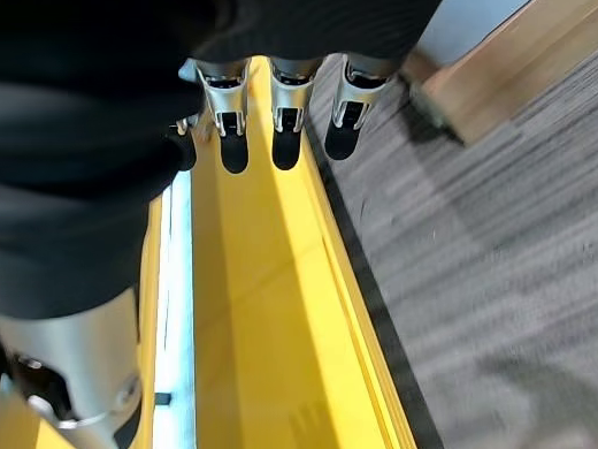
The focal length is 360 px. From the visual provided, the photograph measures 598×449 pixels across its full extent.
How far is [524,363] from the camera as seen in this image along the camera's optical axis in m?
0.56

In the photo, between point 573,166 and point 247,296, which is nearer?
point 573,166

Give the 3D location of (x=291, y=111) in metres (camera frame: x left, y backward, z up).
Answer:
(0.003, -0.152, 0.047)

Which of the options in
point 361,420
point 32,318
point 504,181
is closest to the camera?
point 32,318

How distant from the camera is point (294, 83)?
0.14m

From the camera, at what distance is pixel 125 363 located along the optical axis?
0.13 m

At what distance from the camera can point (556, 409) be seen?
1.712 ft

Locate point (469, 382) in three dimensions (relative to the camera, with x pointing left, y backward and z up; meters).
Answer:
(-0.269, -0.598, -0.251)

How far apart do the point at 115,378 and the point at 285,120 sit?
0.12 metres

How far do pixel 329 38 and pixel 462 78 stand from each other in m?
0.57

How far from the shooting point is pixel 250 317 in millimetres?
701

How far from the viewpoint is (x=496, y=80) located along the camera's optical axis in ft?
1.90

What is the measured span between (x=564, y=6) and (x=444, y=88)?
17.1 cm

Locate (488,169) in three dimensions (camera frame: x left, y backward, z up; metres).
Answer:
(-0.324, -0.655, 0.094)

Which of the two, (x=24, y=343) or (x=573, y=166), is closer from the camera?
(x=24, y=343)

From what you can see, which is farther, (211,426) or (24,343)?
(211,426)

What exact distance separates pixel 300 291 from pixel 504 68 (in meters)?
0.46

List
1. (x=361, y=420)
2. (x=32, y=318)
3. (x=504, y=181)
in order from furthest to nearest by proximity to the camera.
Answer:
1. (x=504, y=181)
2. (x=361, y=420)
3. (x=32, y=318)

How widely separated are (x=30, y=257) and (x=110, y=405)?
82mm

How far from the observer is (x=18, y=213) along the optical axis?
0.07m

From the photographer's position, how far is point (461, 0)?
0.50 meters

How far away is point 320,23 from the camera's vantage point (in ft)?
0.22

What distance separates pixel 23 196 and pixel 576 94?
734mm
